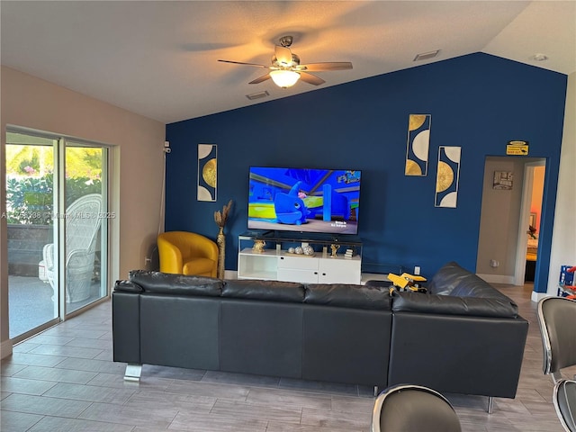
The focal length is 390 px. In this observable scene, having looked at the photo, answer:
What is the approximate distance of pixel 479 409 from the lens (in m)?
2.71

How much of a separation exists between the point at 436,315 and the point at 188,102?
13.6ft

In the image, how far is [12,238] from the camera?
3.36 m

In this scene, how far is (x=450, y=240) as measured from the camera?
19.2 feet

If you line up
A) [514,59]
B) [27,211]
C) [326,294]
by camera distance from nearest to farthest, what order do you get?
[326,294], [27,211], [514,59]

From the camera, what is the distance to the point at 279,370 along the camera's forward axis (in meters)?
2.72

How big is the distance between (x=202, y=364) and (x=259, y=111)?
13.8 feet

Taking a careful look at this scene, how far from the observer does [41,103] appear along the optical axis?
11.5ft

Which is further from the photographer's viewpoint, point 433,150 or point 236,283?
point 433,150

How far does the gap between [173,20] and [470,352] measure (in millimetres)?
3215

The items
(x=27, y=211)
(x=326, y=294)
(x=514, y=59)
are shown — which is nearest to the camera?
(x=326, y=294)

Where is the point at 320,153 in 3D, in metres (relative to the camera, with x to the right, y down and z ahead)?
(0.51, -0.97, 5.95)

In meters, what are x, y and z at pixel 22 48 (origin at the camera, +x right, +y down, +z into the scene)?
(-1.99, -1.26, 2.89)

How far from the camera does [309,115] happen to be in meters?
5.91

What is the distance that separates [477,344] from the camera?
253cm

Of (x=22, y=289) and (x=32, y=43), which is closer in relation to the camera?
(x=32, y=43)

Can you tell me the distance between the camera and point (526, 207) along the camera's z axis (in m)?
6.38

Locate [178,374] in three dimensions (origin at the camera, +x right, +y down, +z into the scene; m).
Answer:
(-0.86, 1.25, 3.02)

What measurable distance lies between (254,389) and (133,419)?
83 cm

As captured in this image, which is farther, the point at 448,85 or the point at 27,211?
the point at 448,85

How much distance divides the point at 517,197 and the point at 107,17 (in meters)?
6.49

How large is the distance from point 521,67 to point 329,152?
2.95 meters

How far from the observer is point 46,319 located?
3930 millimetres
